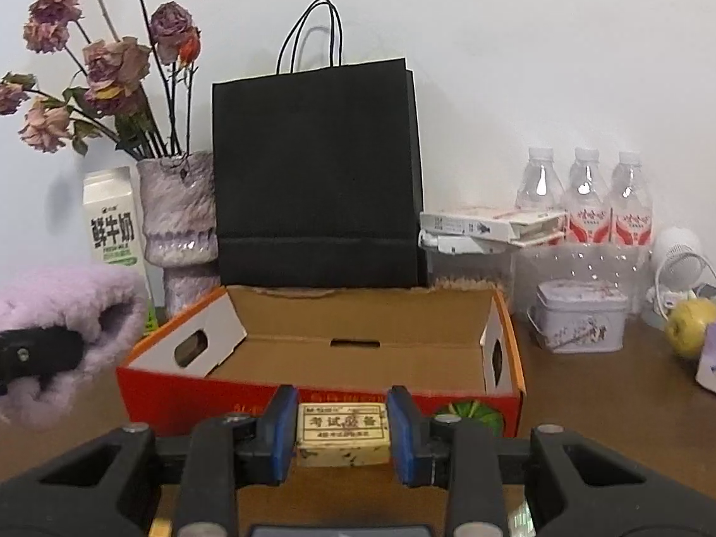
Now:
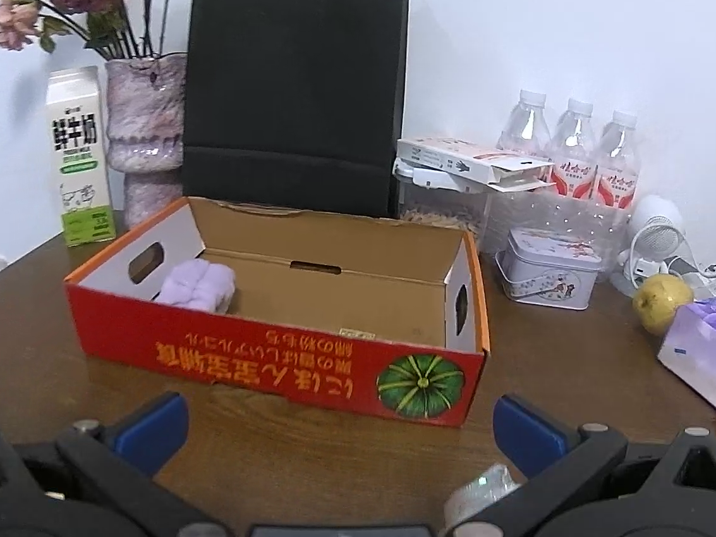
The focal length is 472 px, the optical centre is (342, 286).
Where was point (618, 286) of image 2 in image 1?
[649, 322]
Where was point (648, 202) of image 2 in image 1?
[666, 234]
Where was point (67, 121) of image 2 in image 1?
[104, 219]
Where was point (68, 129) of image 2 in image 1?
[106, 227]
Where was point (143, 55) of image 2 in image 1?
[171, 154]
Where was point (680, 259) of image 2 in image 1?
[707, 284]
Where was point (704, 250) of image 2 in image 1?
out of view
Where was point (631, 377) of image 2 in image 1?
[671, 404]
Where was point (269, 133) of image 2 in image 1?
[298, 219]
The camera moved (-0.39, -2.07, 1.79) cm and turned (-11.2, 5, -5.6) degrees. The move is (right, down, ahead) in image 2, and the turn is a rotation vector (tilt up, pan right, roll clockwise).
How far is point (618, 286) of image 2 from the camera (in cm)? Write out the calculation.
Match in image 1: (649, 322)
Lens distortion: too large to triangulate
Depth by eye ≈ 54.1 cm
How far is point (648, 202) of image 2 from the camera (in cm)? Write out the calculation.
Match in image 1: (666, 234)
Lens distortion: too large to triangulate
Depth by eye ≈ 49.6 cm
